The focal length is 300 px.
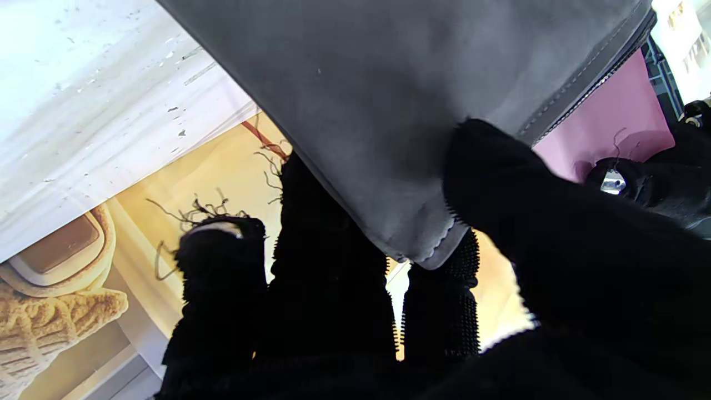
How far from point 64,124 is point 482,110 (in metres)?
0.274

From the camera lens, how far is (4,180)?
22.4 centimetres

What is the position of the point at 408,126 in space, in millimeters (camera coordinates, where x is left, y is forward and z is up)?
(-18, 101, 24)

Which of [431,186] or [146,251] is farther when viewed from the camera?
[146,251]

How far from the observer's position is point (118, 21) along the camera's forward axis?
0.163 meters

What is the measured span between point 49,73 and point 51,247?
0.361 m

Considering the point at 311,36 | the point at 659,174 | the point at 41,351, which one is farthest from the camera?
the point at 41,351

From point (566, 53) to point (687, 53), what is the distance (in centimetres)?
193.6

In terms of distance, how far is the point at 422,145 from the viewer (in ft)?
0.334

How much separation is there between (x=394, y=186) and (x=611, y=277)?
0.209 feet

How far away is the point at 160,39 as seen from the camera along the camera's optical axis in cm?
20.0

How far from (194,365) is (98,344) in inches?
17.72

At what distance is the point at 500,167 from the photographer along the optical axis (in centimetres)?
7.1

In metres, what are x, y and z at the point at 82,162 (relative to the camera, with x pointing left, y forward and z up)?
(0.256, 0.283, 0.035)

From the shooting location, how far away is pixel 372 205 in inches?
4.03

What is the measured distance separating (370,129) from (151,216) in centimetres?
47.5

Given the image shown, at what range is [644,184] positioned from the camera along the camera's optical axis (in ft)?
0.527

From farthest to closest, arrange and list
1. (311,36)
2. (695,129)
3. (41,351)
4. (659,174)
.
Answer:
(41,351), (695,129), (659,174), (311,36)

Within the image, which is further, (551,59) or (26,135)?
(26,135)

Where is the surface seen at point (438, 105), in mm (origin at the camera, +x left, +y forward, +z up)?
(-28, 102, 32)

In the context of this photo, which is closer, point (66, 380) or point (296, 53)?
point (296, 53)

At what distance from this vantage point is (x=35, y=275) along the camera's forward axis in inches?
15.29

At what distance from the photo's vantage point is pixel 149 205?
1.502 feet
